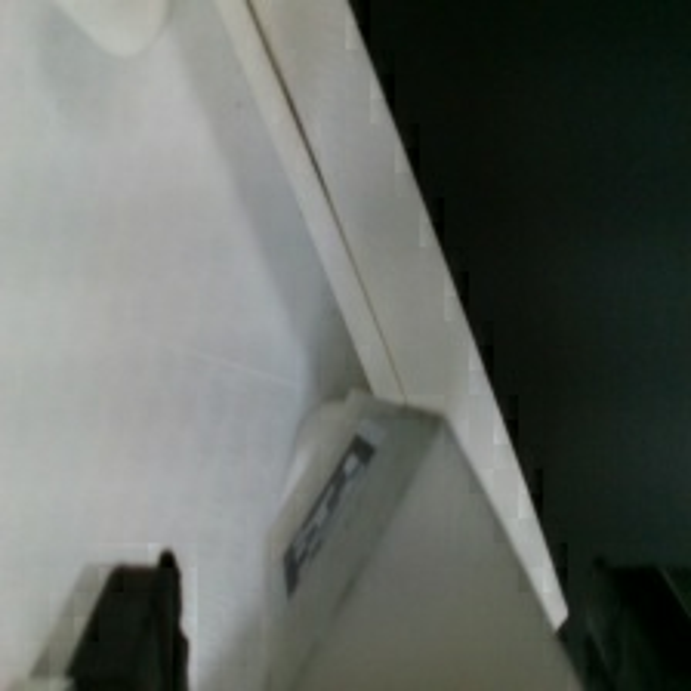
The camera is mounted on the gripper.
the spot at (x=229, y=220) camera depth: 0.155 m
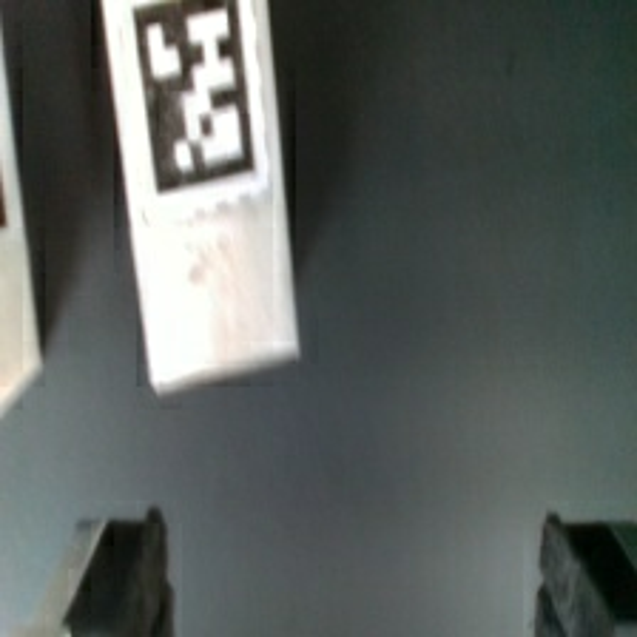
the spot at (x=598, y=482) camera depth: 0.143 m
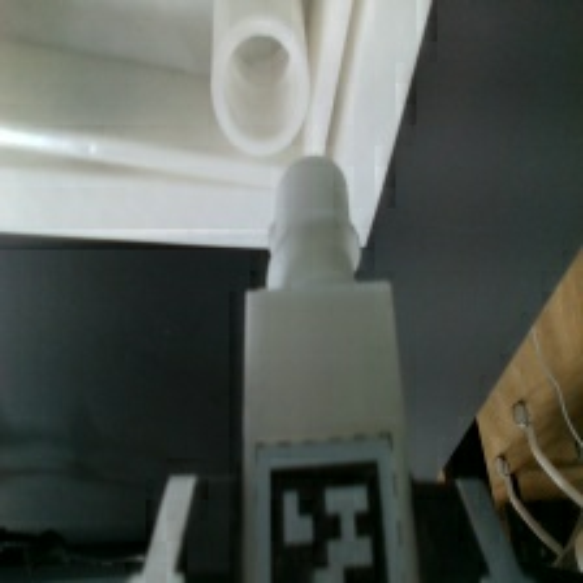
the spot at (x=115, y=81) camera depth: 0.153 m
